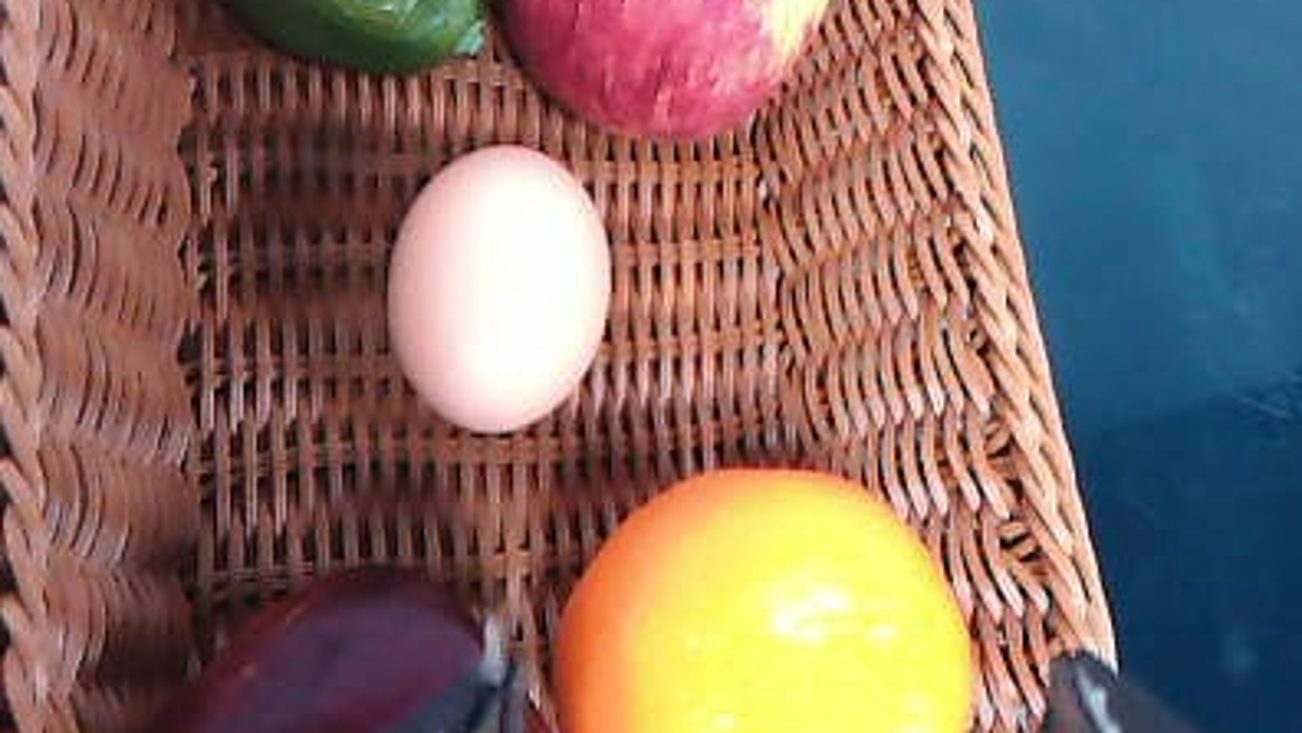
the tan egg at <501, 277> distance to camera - 286 millimetres
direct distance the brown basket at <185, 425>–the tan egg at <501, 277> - 69 millimetres
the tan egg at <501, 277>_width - 42 millimetres
